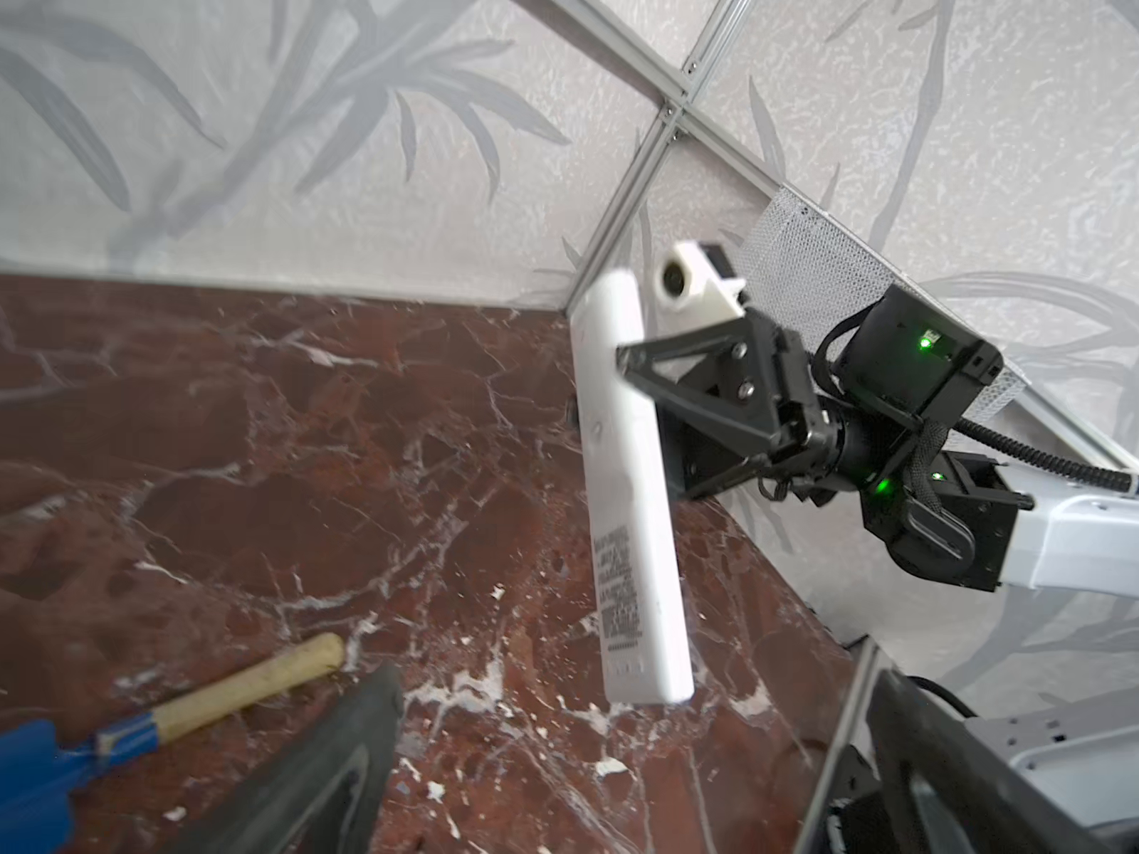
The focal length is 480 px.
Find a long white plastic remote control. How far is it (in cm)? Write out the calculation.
Pixel: (645, 647)
Edges: (595, 282), (651, 702)
Span in the image = √((651 − 595)² + (702 − 282)²) = 424 px
Physical span ≈ 17.1 cm
Distance from the camera = focal length × physical span ÷ span in the image = 480 × 17.1 ÷ 424 = 19.4 cm
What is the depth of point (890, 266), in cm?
60.0
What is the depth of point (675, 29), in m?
0.678
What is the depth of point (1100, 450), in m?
0.528
